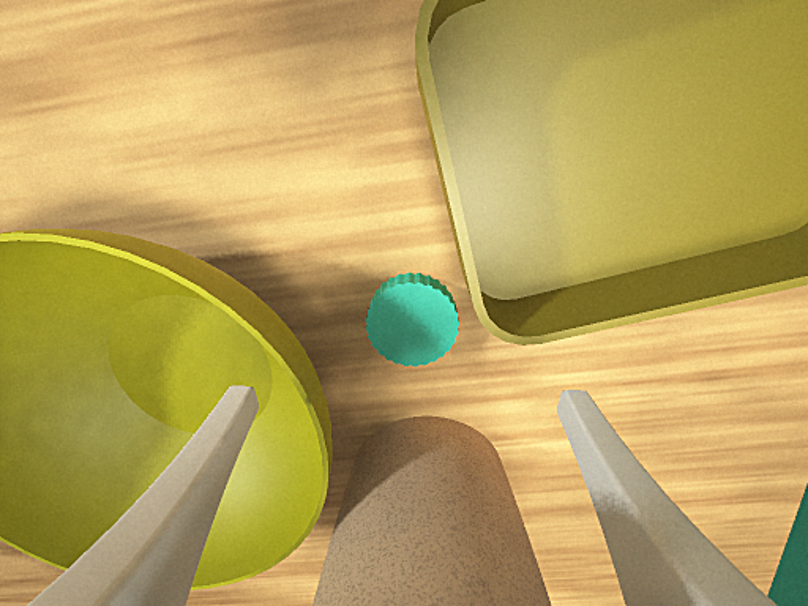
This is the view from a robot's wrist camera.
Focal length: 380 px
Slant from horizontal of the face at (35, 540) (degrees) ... 87 degrees
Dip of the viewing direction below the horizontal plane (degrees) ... 67 degrees
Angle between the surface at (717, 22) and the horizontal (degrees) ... 0 degrees
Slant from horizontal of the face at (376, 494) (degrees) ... 87 degrees
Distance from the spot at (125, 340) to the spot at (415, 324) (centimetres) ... 14 centimetres
